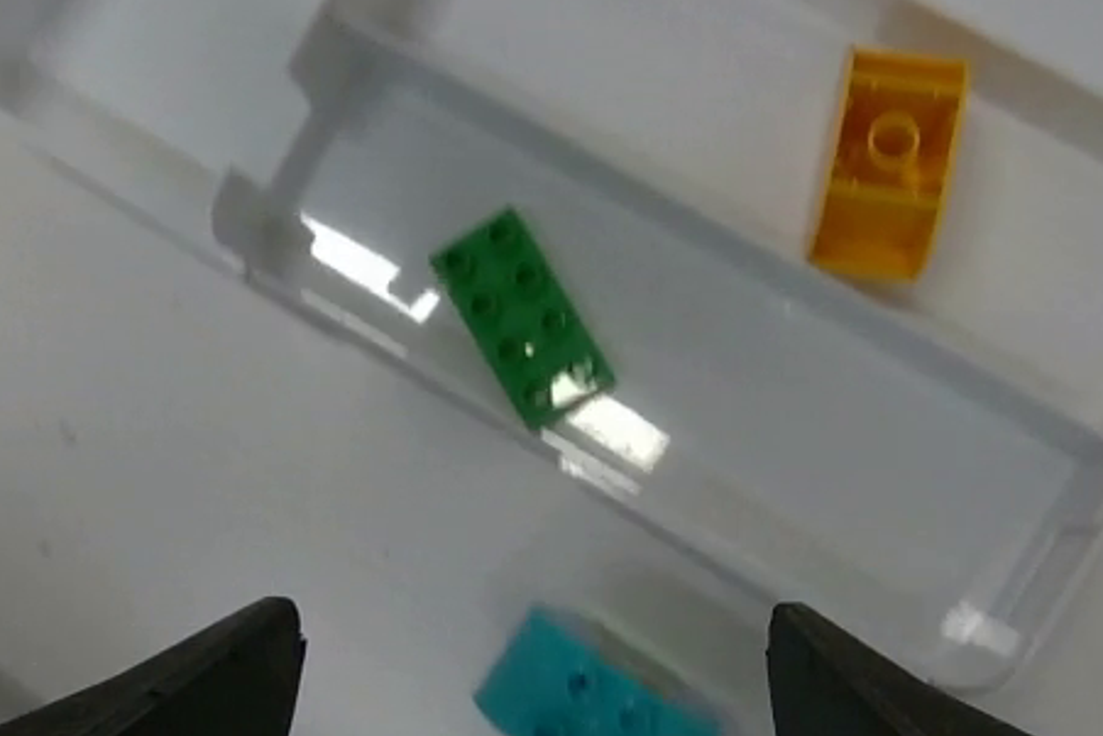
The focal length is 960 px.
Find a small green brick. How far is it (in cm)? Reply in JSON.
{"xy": [505, 289], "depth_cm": 29.9}
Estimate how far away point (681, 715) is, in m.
0.249
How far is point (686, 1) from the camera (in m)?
0.303
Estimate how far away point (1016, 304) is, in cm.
28.9
